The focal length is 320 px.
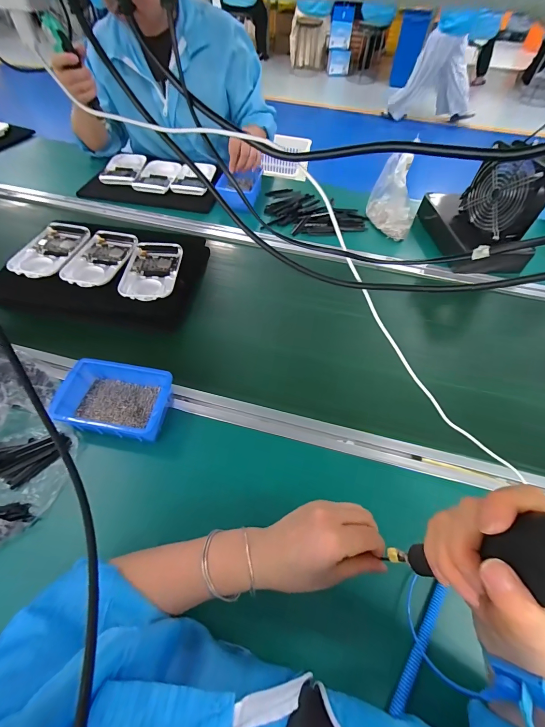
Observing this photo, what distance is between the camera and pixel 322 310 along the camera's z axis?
2.340ft

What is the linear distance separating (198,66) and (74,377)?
2.857 feet

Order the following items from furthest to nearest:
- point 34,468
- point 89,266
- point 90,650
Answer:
point 89,266 → point 34,468 → point 90,650

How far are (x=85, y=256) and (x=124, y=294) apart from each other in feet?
0.508

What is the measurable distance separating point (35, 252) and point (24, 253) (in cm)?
1.7

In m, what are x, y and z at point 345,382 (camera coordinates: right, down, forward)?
(0.169, 0.044, 0.739)

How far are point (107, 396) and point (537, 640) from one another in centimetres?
49.9

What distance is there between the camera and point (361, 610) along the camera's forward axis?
0.362m

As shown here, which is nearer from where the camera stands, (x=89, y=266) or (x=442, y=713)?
(x=442, y=713)

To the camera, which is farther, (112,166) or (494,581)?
(112,166)

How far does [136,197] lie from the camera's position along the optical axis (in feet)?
2.646

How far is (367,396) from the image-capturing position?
0.741 metres

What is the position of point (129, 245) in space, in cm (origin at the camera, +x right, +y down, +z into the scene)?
(-28.8, -23.7, 64.1)

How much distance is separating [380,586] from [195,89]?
113.7cm

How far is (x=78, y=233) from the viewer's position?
0.653 meters

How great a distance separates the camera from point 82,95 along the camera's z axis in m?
0.713

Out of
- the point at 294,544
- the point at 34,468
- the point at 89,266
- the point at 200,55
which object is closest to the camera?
the point at 294,544

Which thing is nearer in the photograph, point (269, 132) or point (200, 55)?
point (200, 55)

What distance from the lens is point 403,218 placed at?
751mm

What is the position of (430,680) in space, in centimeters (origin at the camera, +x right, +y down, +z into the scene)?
(16.1, 32.2, 32.2)

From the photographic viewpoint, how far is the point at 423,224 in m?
0.825

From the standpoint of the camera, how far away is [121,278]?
0.582m
